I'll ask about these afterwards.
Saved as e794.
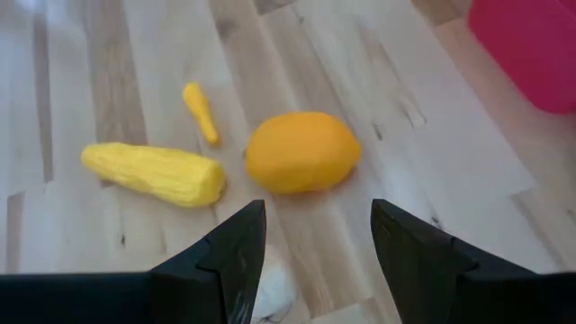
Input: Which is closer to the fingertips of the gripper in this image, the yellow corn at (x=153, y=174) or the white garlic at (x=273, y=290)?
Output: white garlic
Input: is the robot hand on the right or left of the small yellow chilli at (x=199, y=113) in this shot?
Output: right
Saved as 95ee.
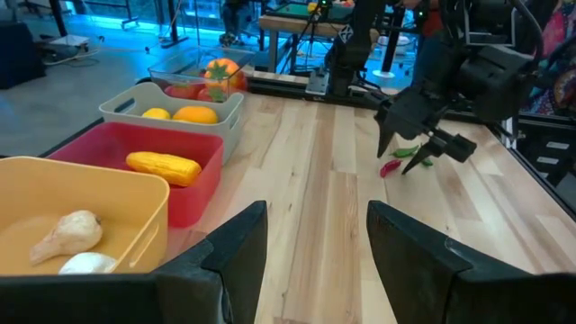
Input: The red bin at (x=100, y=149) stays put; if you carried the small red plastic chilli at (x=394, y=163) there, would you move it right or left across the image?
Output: left
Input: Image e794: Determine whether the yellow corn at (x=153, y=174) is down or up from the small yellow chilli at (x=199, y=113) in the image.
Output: down
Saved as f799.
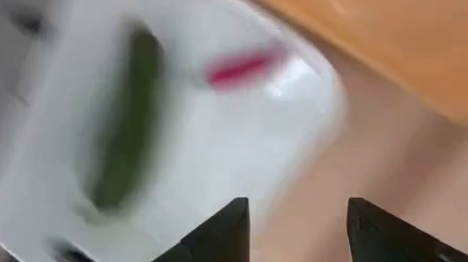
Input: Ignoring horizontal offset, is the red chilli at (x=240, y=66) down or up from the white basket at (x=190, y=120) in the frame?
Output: up
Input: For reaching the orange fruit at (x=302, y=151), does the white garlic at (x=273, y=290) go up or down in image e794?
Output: up
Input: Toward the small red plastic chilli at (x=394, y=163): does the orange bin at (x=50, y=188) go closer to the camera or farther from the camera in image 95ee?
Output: farther
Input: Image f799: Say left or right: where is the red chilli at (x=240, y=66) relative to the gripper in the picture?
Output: left
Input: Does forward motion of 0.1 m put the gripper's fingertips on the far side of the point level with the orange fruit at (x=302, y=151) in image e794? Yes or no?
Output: yes
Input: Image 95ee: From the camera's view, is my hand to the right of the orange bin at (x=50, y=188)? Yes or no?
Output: yes
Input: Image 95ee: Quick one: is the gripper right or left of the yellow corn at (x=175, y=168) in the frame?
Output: right
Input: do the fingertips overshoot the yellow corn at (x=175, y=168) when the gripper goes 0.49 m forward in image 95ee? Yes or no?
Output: yes
